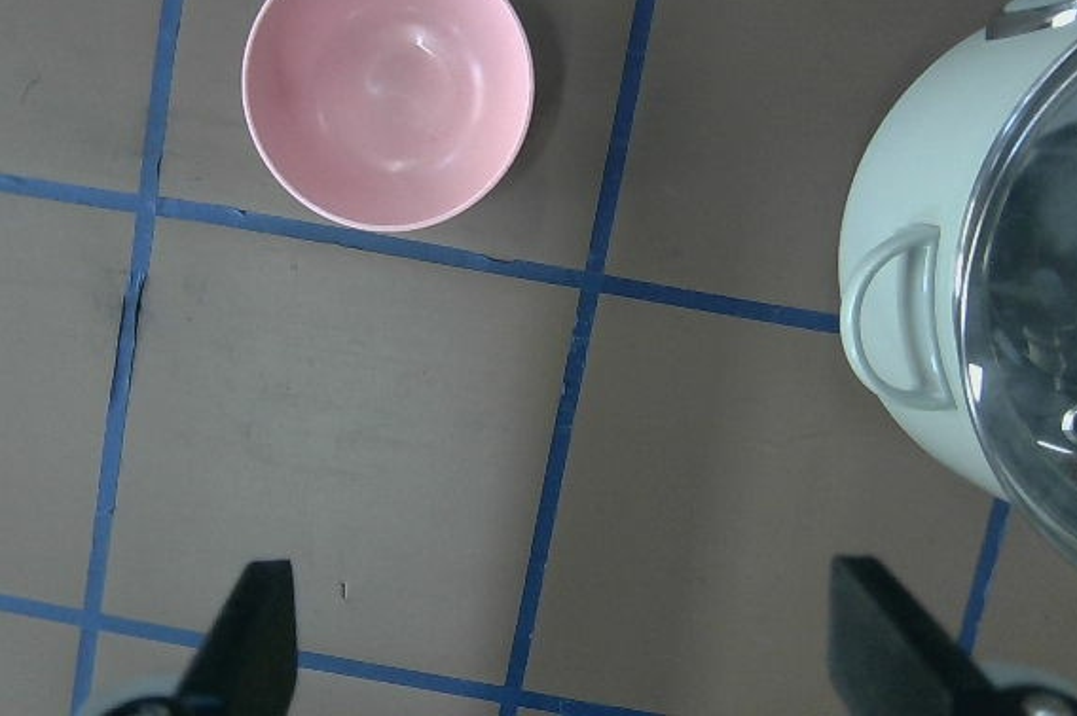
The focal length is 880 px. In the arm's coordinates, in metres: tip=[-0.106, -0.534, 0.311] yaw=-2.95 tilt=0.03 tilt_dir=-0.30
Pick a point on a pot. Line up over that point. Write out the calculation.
Pot: pixel (966, 222)
Going straight down, the gripper lands at: (529, 319)
Error right in the image ≈ 0.160 m
Error up in the image ≈ 0.056 m
Image right, in the arm's axes = (cos(yaw), sin(yaw)) = (cos(-2.95), sin(-2.95)) = (-0.982, -0.190)
Image up, in the arm's axes = (-sin(yaw), cos(yaw)) = (0.190, -0.982)
Move = error right · image right + error up · image up = 0.160 · (-0.982, -0.190) + 0.056 · (0.190, -0.982) = (-0.146, -0.085) m
New position = tip + move = (-0.106, -0.534) + (-0.146, -0.085) = (-0.252, -0.619) m
Length of the move = √((-0.146)² + (-0.085)²) = 0.169 m
Lined up before the move (within 0.02 m)? 0.169 ≥ 0.02, so no
